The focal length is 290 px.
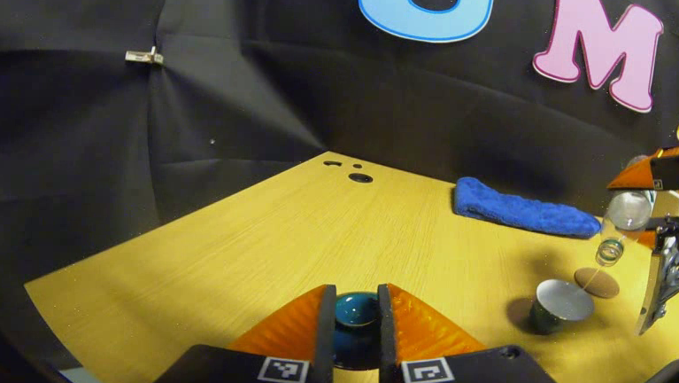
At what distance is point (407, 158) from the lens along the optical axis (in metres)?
0.680

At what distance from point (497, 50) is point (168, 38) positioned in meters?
0.764

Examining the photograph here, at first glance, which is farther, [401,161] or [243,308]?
[401,161]

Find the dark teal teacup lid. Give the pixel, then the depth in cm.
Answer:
(356, 313), 12.7 cm

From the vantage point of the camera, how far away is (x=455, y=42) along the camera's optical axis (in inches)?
18.80

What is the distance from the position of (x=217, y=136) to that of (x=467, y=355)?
2.496 feet

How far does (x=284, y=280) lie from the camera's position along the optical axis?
281mm

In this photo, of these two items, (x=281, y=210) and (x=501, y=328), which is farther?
(x=281, y=210)

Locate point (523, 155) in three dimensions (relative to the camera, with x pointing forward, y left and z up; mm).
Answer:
(555, -433, 82)

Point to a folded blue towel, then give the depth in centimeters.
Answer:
(524, 212), 52.3 centimeters

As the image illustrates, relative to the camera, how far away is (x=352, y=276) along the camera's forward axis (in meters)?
0.310

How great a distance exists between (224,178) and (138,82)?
38.5 centimetres

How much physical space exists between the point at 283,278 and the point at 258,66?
0.622m

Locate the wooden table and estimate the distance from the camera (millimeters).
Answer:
(280, 252), 329 millimeters

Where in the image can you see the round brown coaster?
(596, 282)

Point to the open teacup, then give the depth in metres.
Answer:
(559,303), 0.218 metres

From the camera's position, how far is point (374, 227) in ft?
1.424

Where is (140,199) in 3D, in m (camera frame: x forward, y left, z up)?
(0.576, 0.496, -0.039)

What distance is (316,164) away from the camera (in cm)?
68.7

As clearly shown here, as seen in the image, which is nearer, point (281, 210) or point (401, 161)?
point (281, 210)

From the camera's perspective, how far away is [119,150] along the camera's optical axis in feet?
1.639

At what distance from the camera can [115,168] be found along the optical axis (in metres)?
0.505
